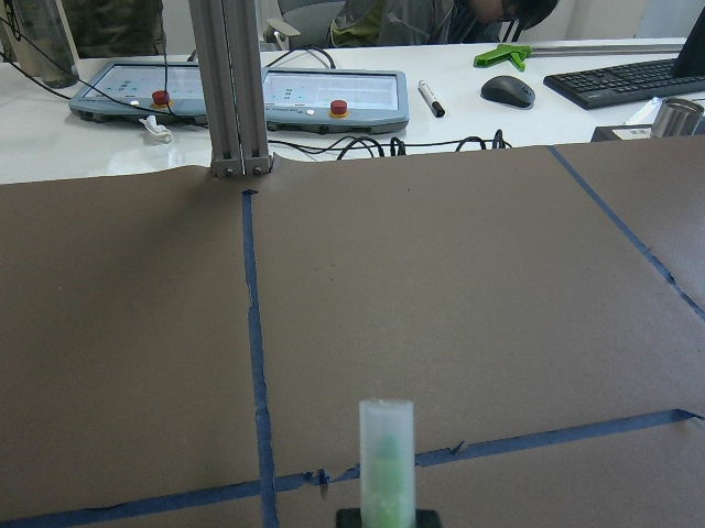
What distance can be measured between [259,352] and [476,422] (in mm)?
176

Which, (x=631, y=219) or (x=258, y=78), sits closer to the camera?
(x=258, y=78)

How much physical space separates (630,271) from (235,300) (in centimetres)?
38.0

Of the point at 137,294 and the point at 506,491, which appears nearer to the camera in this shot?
the point at 506,491

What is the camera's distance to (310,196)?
580 mm

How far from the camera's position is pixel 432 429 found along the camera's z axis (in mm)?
366

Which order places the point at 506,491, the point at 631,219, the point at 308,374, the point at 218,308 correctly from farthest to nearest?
the point at 631,219, the point at 218,308, the point at 308,374, the point at 506,491

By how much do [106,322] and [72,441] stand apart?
109 mm

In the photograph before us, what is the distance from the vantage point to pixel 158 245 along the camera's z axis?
19.93 inches

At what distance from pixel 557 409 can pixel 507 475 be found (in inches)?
2.81

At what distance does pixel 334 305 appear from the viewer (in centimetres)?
45.4

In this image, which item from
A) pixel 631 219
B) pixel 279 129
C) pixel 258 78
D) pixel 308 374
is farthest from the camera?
pixel 279 129

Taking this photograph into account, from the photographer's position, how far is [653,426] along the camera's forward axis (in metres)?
0.374

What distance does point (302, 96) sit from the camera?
37.33 inches

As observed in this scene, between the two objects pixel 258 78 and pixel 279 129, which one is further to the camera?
pixel 279 129

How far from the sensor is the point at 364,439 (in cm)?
14.8

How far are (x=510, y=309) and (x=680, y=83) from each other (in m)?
0.930

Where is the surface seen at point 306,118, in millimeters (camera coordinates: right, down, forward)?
(-80, -257, 882)

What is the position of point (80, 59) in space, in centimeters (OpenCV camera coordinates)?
(-57.6, -43.9, 108.0)

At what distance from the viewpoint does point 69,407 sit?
37.0 centimetres

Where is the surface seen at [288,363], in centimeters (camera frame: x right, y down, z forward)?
(-5.1, 7.7, 40.5)

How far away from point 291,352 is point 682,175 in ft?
1.791

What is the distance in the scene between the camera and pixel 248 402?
1.238 ft
